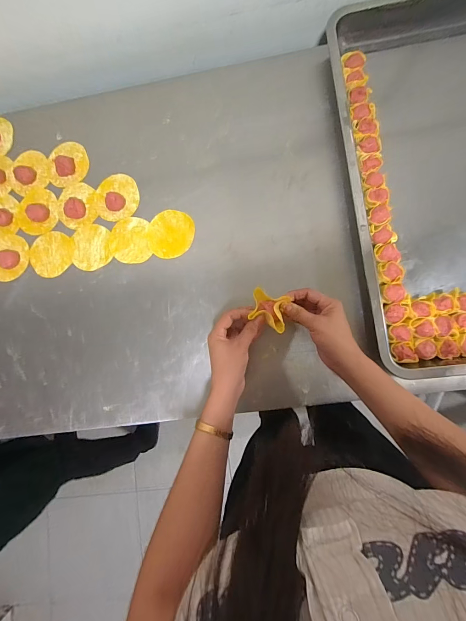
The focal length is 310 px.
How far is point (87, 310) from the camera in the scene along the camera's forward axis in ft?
1.786

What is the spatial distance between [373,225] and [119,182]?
17.28 inches

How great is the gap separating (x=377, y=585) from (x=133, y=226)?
536 millimetres

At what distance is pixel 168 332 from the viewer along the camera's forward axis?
52.4 centimetres

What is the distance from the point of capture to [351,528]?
0.194 metres

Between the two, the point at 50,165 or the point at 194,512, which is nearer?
the point at 194,512

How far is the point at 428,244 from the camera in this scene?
1.601 feet

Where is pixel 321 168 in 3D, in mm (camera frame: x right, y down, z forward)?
(149, -241, 513)

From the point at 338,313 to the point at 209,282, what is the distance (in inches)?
8.45

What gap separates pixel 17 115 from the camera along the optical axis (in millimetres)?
587

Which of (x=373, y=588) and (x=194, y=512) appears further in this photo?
(x=194, y=512)

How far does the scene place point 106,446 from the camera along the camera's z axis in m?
1.050

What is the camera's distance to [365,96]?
0.479 meters

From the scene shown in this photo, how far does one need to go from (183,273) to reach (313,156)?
29.7 centimetres

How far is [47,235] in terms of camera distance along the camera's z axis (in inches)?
22.13

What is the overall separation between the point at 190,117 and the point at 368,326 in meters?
0.469

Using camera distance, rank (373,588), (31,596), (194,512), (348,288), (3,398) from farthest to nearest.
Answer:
(31,596) > (3,398) > (348,288) > (194,512) > (373,588)

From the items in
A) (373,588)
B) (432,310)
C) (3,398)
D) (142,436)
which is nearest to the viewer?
(373,588)

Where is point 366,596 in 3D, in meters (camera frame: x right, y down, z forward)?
(0.068, 0.145, 0.165)

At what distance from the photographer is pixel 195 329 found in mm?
521

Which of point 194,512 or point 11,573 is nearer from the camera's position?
point 194,512

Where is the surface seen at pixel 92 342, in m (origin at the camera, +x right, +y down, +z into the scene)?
(-0.240, 0.053, 0.540)

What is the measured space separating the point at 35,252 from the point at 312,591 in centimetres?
61.4
